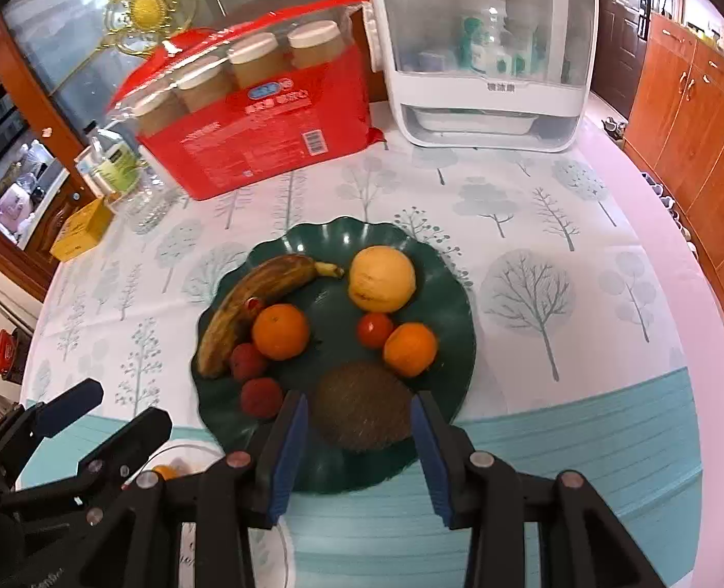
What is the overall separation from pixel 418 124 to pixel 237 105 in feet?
0.728

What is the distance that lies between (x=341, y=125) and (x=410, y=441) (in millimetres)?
352

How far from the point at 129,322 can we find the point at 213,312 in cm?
17.0

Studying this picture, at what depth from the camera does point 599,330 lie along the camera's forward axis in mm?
224

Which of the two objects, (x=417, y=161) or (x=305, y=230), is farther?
(x=417, y=161)

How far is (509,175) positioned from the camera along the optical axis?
0.332 meters

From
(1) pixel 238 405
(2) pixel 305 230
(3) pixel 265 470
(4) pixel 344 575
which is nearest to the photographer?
(3) pixel 265 470

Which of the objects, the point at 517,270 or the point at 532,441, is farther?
the point at 517,270

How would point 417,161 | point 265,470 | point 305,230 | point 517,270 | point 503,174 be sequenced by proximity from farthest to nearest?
1. point 417,161
2. point 503,174
3. point 305,230
4. point 517,270
5. point 265,470

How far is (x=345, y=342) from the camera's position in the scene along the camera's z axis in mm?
256

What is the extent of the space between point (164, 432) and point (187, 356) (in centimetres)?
19.4

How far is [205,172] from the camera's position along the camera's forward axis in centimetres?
36.5

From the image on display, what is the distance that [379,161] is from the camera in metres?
0.380

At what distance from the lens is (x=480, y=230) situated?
0.297 metres

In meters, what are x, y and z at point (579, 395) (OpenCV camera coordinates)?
(0.178, 0.079, 0.202)

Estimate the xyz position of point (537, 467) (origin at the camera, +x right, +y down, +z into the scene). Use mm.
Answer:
(134, 127, 183)

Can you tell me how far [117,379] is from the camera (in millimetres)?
288

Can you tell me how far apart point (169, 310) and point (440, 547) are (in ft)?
1.190

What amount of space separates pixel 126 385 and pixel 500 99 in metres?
0.538

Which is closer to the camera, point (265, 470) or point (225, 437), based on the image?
point (265, 470)

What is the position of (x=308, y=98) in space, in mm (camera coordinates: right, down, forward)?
(-59, -222, 303)

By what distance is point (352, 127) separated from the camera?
36.2 centimetres

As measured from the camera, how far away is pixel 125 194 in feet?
1.202
